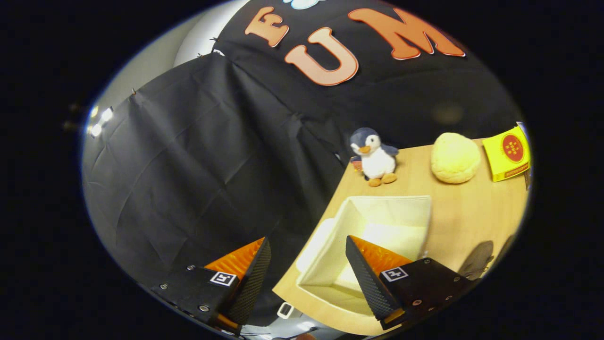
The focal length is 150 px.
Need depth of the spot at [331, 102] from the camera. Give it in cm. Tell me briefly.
Maybe 74.2 centimeters.
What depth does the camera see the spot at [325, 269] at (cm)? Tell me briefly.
29.3 centimeters from the camera.
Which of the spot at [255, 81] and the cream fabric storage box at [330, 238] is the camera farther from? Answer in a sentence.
I'd go with the spot at [255, 81].
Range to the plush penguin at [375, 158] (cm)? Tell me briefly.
Somewhere near 50.4 centimeters.
